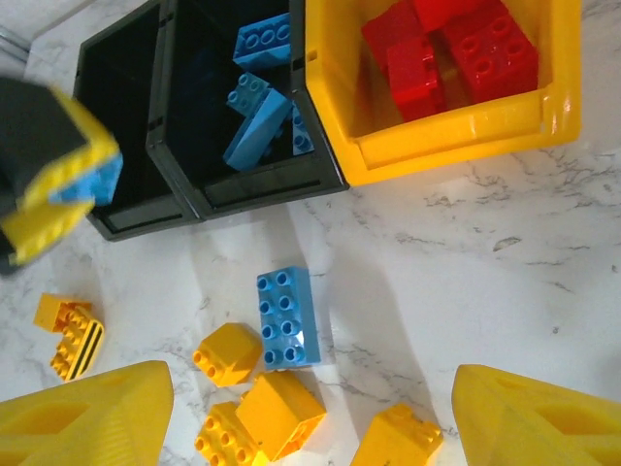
deeper of the blue lego at pixel (x=264, y=41) and the yellow bin at pixel (x=378, y=148):
The blue lego.
direct distance the blue brick at pixel (x=289, y=337)–the blue lego at pixel (x=264, y=41):
233 millimeters.
true width of the blue brick at pixel (x=289, y=337):
36 millimeters.
the yellow lego at pixel (x=278, y=412) - width:
43 millimeters.
measured depth of the yellow lego at pixel (x=278, y=412):
221 millimeters.
true length of the blue brick at pixel (x=289, y=337):
62 millimeters.
